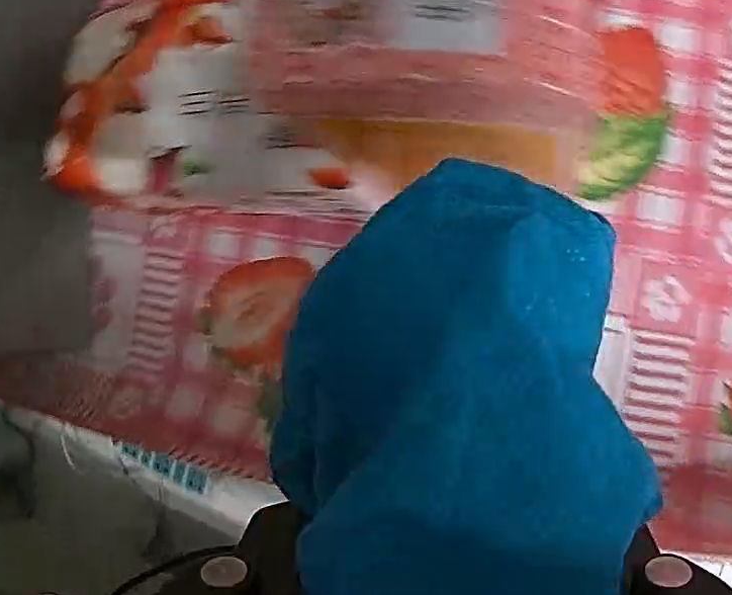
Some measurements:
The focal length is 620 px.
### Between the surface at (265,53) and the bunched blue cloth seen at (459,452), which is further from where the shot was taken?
It's the surface at (265,53).

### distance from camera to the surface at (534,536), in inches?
It's roughly 2.5 inches from the lens.

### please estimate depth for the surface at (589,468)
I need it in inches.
I'd estimate 2.7 inches.

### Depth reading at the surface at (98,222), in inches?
I'd say 12.9 inches.

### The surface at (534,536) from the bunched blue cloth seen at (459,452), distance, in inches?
Around 0.5 inches.

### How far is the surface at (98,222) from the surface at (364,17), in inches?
I get 10.1 inches.

